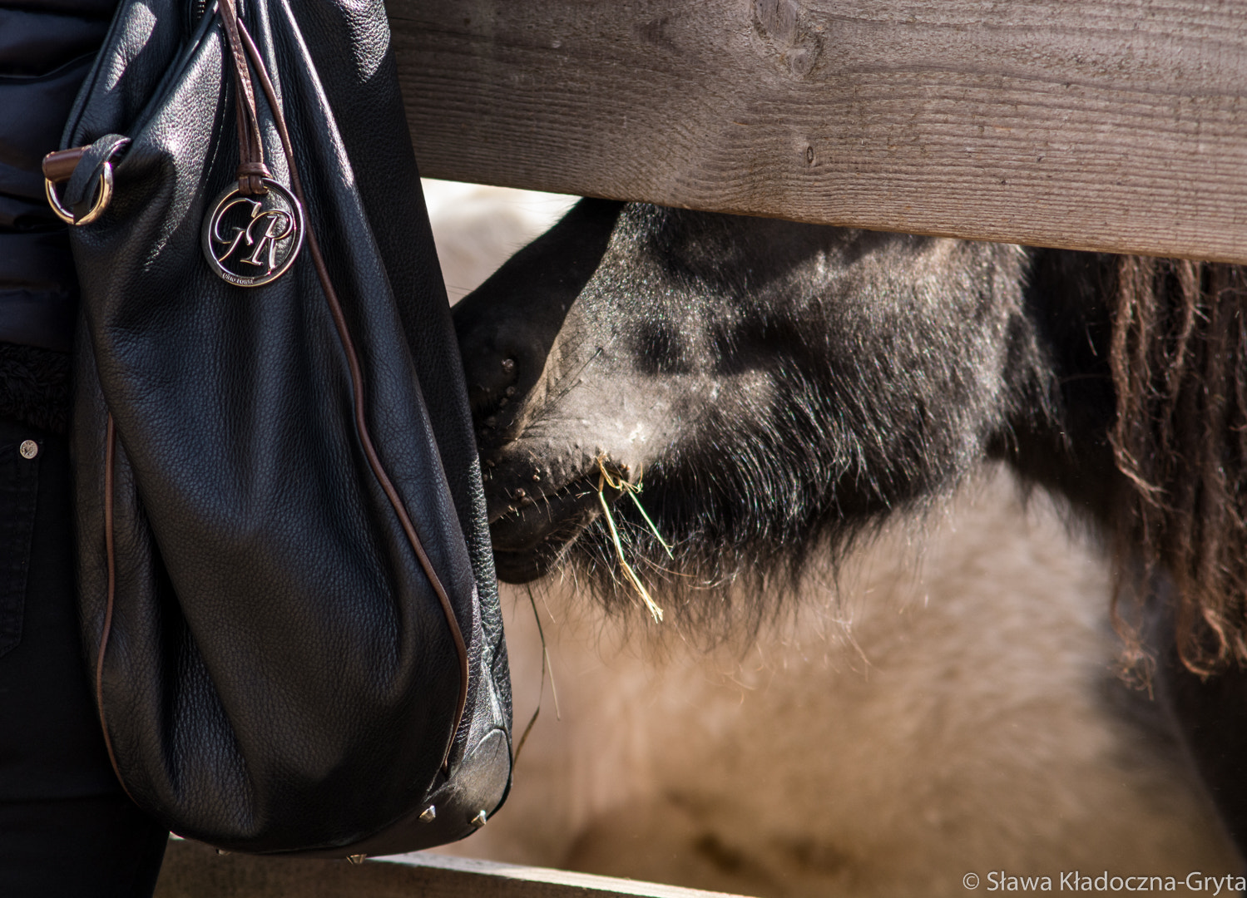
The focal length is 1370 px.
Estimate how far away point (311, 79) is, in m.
0.531
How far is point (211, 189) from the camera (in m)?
0.521
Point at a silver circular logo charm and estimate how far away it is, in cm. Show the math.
Location: (254, 234)
Endpoints: (214, 271), (294, 196)
Apparent size = √((294 - 214)² + (271 - 196)²) = 110 px
Real size ≈ 4.1 cm
Distance from the camera = focal length · real size / apparent size = 1370 · 4.1 / 110 = 51.1 cm
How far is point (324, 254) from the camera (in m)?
0.535
